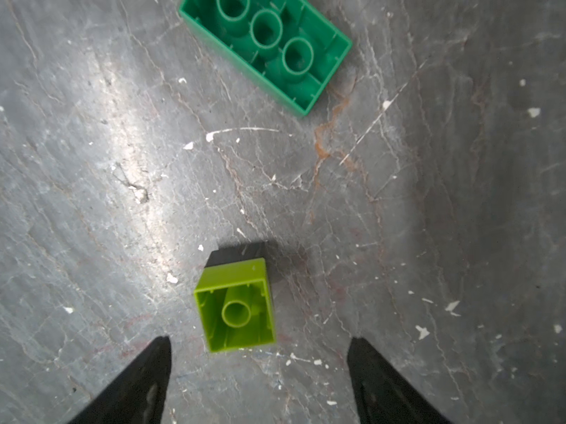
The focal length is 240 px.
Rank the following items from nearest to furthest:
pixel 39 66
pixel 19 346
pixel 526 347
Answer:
1. pixel 39 66
2. pixel 19 346
3. pixel 526 347

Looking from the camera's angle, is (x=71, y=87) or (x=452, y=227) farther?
(x=452, y=227)

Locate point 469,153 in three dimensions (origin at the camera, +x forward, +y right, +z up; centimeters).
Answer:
(13.7, 10.0, 2.9)

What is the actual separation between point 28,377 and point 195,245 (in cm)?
15.3

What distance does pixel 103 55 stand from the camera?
10.8 cm

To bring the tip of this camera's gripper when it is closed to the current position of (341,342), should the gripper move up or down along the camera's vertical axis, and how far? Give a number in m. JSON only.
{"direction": "down", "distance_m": 0.031}

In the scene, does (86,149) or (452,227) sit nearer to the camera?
(86,149)

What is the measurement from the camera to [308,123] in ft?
0.410

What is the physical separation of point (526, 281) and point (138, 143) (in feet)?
0.799

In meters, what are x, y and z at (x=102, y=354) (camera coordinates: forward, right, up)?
(0.150, -0.122, -0.089)

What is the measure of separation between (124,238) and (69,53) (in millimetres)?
90

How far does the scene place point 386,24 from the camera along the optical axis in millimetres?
117

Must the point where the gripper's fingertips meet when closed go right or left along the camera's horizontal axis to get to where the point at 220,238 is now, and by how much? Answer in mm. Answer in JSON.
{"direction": "left", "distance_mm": 30}

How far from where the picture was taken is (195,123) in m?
0.120

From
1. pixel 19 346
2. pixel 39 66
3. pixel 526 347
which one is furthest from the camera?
pixel 526 347

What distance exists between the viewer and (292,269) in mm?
146

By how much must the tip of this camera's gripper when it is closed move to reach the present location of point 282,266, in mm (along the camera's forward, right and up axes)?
(50, 6, 20)

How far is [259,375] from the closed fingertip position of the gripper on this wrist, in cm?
9.0

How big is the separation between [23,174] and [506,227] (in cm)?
27.5

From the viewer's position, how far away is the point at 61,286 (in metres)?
0.135

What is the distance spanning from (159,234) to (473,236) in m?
0.185

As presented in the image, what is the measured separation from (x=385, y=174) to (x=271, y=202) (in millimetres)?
64

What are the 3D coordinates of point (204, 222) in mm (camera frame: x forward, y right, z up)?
(133, -46, -5)

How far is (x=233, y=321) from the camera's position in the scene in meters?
0.107

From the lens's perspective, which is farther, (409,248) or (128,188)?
(409,248)

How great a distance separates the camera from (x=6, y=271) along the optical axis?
0.426 feet

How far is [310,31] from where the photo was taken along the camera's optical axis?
0.336ft
